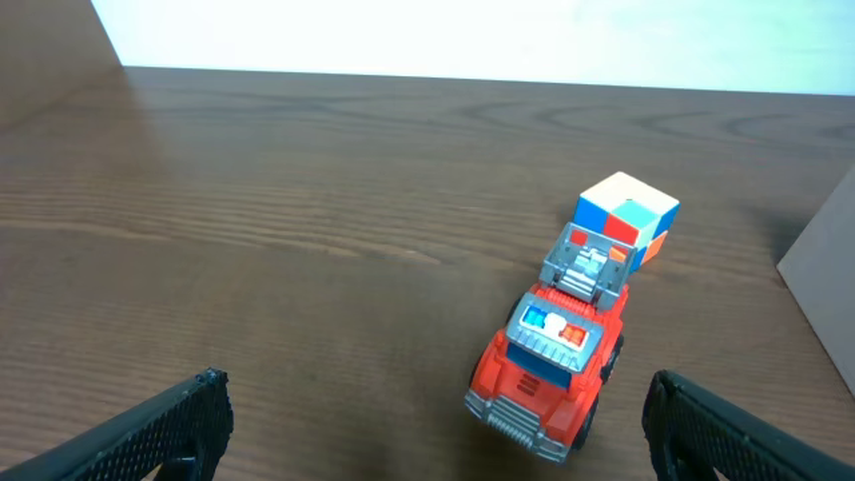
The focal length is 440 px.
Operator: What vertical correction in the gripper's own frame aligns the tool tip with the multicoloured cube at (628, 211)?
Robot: 3.8 centimetres down
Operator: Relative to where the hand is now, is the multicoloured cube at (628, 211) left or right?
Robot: right
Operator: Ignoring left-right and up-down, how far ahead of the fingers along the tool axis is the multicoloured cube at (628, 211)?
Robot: 20.0 centimetres
